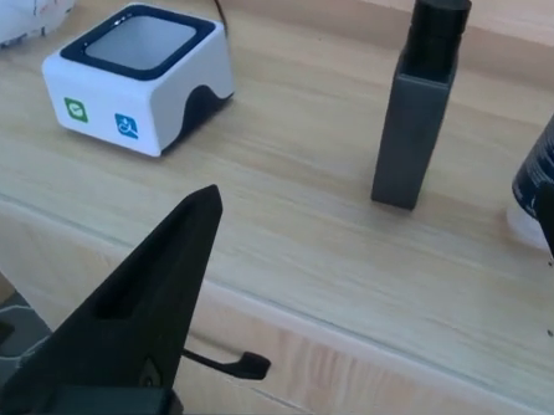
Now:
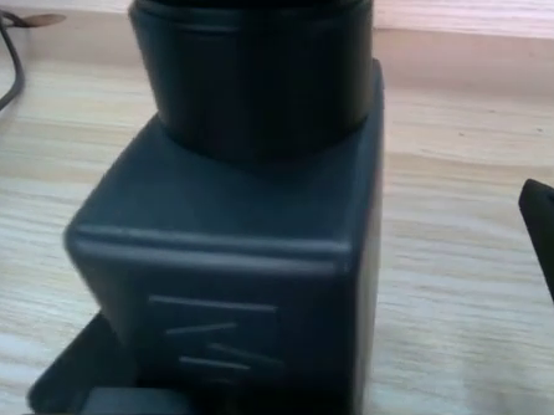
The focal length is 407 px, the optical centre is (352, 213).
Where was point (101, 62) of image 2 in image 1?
[271, 16]
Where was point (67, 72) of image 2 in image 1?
[252, 20]
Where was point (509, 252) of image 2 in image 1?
[496, 153]
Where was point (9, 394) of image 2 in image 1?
[276, 159]
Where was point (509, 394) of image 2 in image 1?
[479, 198]
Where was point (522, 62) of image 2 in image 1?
[539, 62]
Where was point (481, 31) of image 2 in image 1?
[519, 37]
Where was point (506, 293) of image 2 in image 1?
[488, 167]
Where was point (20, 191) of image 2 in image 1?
[251, 84]
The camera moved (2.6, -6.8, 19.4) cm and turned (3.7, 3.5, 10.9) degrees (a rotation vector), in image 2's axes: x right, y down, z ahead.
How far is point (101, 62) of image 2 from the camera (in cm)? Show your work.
In image 1: (271, 16)
Lens distortion: small
With the camera's turn undone = (271, 16) rotated by (-3.7, -3.5, -10.9) degrees = (214, 65)
Parallax in x = 214 - 101 = 113 px
Pixels from centre = 214 - 352 = -138 px
Depth = (focal length * move right - pixels from centre * move ahead) / parallax = (407 * 2.6 - (-138) * 19.4) / 113 = (1058.2 - (-2677.2)) / 113 = 3735.4 / 113 = 33.1 cm
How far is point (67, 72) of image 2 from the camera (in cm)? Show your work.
In image 1: (252, 20)
Lens distortion: small
With the camera's turn undone = (252, 20) rotated by (-3.7, -3.5, -10.9) degrees = (196, 72)
Parallax in x = 196 - 67 = 129 px
Pixels from centre = 196 - 352 = -156 px
Depth = (focal length * move right - pixels from centre * move ahead) / parallax = (407 * 2.6 - (-156) * 19.4) / 129 = (1058.2 - (-3026.4)) / 129 = 4084.6 / 129 = 31.7 cm
